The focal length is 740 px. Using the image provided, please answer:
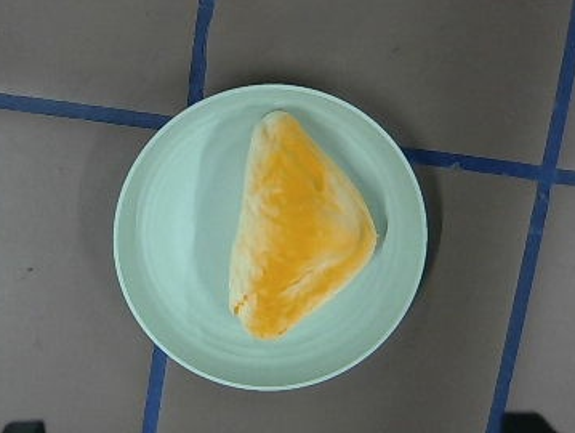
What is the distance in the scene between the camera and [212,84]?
471 millimetres

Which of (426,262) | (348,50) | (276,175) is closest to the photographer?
(276,175)

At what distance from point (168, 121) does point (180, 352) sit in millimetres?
151

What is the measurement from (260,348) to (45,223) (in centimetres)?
16.6

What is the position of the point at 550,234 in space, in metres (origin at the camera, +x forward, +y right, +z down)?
(0.517, 0.175, 0.012)

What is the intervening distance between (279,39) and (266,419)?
0.850 feet

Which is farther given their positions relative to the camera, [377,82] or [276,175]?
[377,82]

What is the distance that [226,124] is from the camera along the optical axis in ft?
1.537

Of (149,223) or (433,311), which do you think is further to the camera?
(433,311)

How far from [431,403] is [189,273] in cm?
19.2

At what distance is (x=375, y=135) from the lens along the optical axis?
0.470 m

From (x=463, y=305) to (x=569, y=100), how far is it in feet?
0.501

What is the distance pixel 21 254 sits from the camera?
0.481 m

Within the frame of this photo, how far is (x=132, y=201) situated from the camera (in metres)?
0.465

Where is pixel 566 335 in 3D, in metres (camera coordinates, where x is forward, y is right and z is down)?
(0.534, 0.190, 0.081)

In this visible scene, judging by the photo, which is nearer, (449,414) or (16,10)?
(16,10)

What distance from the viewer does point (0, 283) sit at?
48.4cm

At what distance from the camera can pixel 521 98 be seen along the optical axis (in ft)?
1.622

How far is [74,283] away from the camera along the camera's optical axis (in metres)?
0.490

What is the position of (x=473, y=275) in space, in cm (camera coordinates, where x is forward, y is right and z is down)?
(51.7, 12.4, 3.9)

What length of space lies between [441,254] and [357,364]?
0.310ft

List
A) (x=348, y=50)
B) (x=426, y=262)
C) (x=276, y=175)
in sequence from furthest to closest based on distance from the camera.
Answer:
(x=426, y=262) → (x=348, y=50) → (x=276, y=175)

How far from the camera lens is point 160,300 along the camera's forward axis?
0.487m
